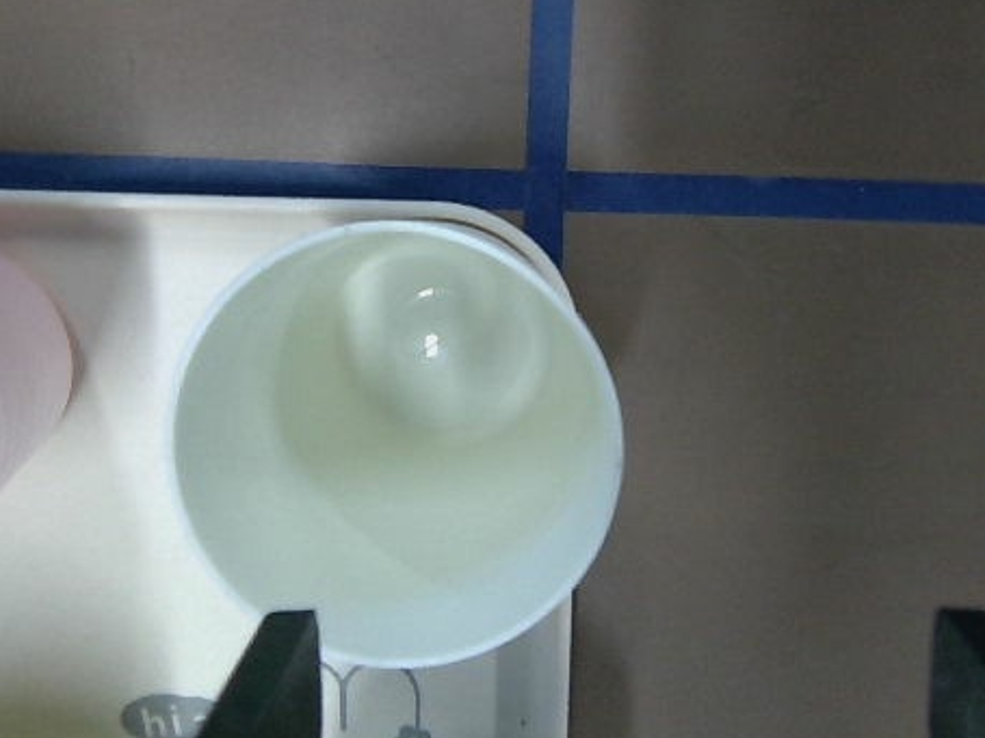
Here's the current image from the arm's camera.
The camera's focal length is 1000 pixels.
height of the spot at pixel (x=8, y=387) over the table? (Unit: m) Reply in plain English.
Its height is 0.041 meters.
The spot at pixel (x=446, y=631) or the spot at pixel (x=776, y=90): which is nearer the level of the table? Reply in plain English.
It's the spot at pixel (x=776, y=90).
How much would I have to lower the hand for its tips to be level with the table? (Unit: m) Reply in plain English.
I'd estimate 0.098 meters.
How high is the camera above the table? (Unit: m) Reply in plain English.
It's 0.245 meters up.
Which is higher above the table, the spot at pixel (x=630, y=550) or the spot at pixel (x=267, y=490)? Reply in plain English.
The spot at pixel (x=267, y=490) is higher.
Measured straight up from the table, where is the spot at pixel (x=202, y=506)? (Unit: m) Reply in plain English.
It's 0.078 meters up.
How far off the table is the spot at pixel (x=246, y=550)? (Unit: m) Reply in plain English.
It's 0.073 meters up.
